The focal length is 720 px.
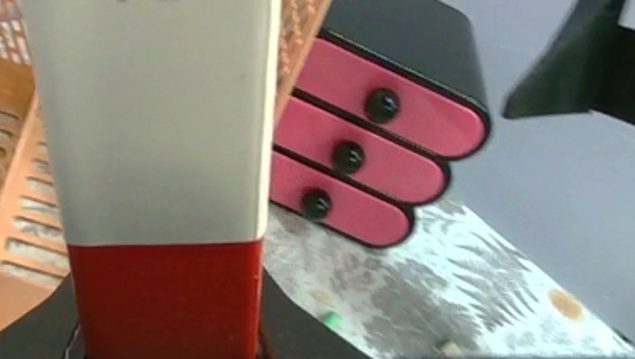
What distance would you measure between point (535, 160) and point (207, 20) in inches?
34.42

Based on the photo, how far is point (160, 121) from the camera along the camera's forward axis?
0.214ft

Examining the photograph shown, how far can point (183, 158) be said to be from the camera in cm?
6.8

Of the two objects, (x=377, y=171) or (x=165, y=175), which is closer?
(x=165, y=175)

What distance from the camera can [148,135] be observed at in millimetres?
66

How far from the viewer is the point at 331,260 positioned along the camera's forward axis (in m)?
0.684

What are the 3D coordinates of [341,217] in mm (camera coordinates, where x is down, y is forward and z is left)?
(35, 694, -19)

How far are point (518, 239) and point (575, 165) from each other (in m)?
0.104

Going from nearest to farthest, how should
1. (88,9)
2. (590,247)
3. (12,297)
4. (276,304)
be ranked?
1. (88,9)
2. (276,304)
3. (12,297)
4. (590,247)

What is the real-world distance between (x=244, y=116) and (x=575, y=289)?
2.781 feet

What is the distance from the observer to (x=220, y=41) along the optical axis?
6.1cm

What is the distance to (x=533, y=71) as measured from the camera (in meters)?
0.410

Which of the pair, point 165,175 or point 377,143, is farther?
point 377,143

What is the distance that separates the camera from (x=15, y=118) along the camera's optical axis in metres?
0.603

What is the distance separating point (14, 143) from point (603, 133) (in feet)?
2.049

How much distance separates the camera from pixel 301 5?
1.731 feet

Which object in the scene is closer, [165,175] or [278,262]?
[165,175]

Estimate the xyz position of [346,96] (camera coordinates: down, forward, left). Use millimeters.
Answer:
(-70, 622, -22)

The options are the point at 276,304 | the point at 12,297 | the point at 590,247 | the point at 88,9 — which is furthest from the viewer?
the point at 590,247

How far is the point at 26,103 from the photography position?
1.976ft

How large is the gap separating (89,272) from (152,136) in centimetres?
2.0

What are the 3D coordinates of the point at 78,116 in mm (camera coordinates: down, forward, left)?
(-6, 63, 22)

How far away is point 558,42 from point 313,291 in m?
0.316
